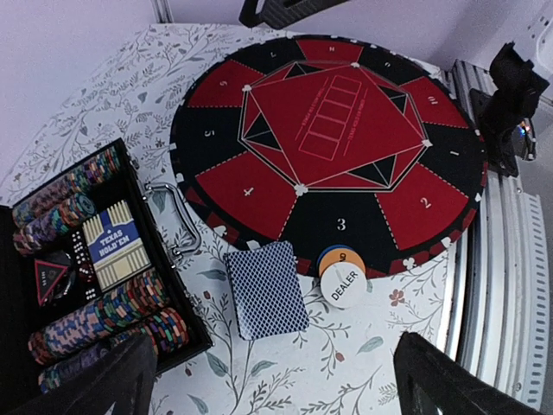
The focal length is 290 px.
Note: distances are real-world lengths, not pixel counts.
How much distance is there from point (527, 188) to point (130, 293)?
547 millimetres

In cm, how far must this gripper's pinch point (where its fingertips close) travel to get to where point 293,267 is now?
17.5

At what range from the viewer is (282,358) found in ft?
0.839

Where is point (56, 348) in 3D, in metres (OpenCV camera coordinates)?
(-0.220, 0.147, 0.217)

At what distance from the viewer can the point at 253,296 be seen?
0.259 metres

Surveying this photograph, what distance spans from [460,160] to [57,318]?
0.568 metres

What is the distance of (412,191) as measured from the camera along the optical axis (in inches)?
13.46

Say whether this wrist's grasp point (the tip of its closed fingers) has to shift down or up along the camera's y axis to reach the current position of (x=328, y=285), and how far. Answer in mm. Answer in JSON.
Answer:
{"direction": "down", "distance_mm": 29}

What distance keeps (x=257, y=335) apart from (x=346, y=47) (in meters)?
0.523

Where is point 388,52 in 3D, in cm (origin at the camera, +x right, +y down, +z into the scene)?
(22.8, -30.2, 50.6)

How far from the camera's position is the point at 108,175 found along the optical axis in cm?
33.5

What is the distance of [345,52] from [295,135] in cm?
24.8

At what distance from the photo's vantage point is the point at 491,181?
35.0cm

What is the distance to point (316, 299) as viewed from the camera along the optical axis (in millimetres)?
284

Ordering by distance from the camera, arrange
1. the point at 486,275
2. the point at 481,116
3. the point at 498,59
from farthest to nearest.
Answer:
the point at 481,116, the point at 498,59, the point at 486,275

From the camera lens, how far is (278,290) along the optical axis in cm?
26.1

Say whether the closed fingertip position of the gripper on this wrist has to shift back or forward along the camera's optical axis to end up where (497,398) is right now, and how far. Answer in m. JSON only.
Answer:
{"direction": "back", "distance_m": 0.047}

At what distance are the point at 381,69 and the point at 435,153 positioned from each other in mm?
201

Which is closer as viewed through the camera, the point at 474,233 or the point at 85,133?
the point at 474,233

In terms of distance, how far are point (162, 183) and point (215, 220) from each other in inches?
3.25

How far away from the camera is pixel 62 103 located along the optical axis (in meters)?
0.470

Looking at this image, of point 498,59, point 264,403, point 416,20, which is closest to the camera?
point 264,403

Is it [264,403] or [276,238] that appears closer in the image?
[264,403]

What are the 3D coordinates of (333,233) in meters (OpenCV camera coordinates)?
(0.065, 0.032, 0.318)

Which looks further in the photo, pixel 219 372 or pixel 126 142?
pixel 126 142

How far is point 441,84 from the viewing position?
45.6 cm

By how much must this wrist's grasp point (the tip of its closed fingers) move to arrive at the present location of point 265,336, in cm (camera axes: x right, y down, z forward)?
(-0.8, 6.5, 14.7)
